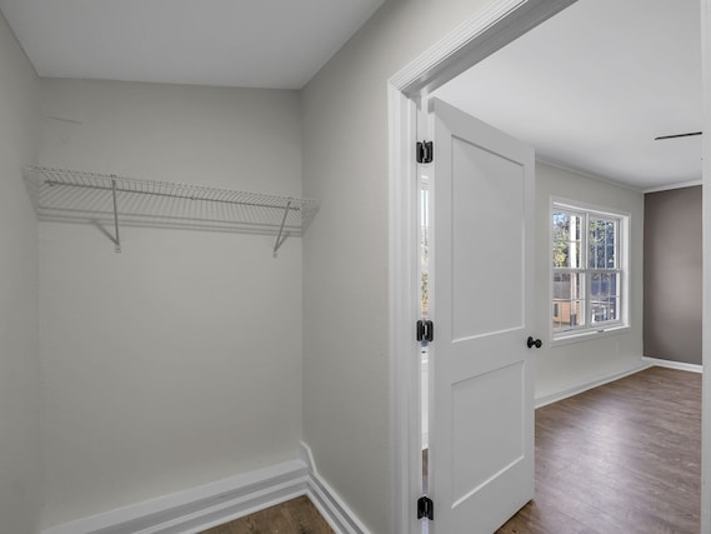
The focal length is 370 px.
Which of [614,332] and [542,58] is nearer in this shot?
[542,58]

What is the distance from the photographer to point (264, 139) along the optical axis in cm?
214

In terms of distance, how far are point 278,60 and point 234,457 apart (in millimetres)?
2095

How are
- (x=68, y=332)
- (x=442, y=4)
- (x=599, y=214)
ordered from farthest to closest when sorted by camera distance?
(x=599, y=214), (x=68, y=332), (x=442, y=4)

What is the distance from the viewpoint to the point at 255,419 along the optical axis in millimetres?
2123

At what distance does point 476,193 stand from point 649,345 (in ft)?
16.7

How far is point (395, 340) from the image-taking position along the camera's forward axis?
1452 millimetres

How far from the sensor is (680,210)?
469 centimetres

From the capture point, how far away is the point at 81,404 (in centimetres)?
176

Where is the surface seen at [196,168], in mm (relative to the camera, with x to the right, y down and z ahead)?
(-833, -521, 1983)

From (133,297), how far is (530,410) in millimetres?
2160

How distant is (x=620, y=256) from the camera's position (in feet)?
15.9

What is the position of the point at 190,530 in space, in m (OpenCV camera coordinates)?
(-0.80, 1.28, 1.82)

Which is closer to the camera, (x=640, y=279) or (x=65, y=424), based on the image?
(x=65, y=424)

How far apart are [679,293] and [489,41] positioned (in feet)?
17.6

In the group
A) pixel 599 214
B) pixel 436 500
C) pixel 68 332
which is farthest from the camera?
pixel 599 214

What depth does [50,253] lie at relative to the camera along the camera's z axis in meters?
1.71

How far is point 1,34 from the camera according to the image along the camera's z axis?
4.30 ft

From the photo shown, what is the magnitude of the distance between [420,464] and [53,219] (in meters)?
1.92

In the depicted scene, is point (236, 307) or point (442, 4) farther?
point (236, 307)

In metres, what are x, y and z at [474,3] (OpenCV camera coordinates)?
(0.37, -0.81, 1.11)

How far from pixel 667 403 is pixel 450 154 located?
395 centimetres

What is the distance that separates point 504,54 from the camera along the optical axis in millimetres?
1863
